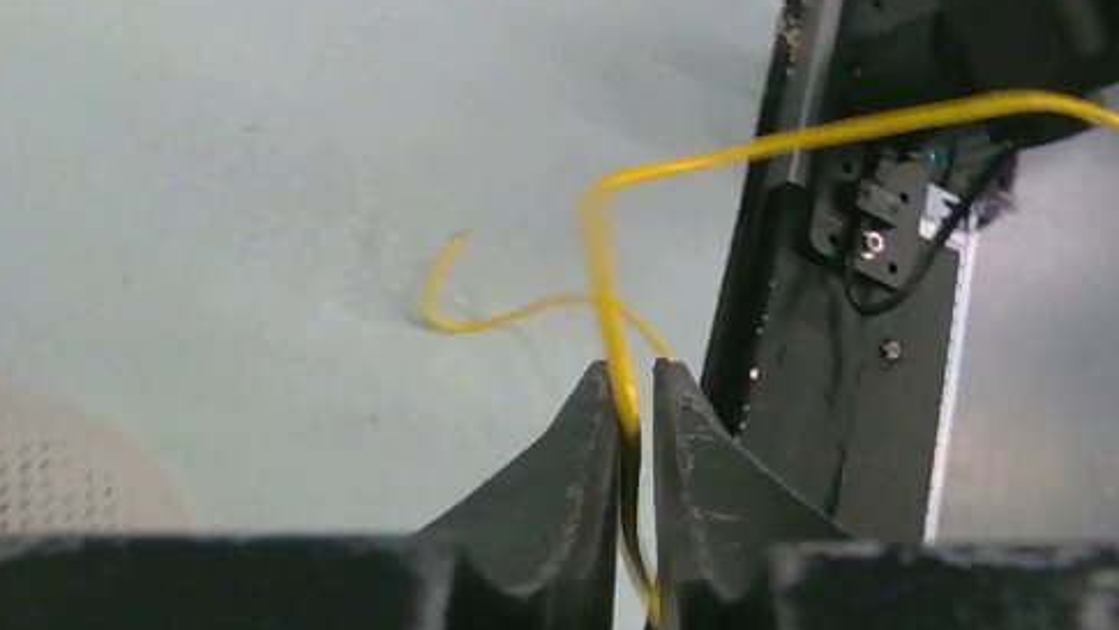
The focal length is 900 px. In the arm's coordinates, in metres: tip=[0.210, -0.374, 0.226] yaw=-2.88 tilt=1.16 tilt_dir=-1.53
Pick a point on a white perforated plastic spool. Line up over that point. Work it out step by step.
White perforated plastic spool: pixel (1, 460)
Where the gripper would land: (377, 437)
Error right in the picture: about -0.106 m
Error up in the picture: about -0.011 m
Picture right, in the arm's axes = (cos(yaw), sin(yaw)) = (cos(-2.88), sin(-2.88)) = (-0.966, -0.259)
Picture up, in the arm's axes = (-sin(yaw), cos(yaw)) = (0.259, -0.966)
Move = error right * picture right + error up * picture up = -0.106 * (-0.966, -0.259) + (-0.011) * (0.259, -0.966) = (0.100, 0.038) m
Target = tip + move = (0.210, -0.374) + (0.100, 0.038) = (0.310, -0.336) m
Distance to move = sqrt(0.100^2 + 0.038^2) = 0.107 m
Lined up to begin with (within 0.02 m)? 0.107 >= 0.02, so no
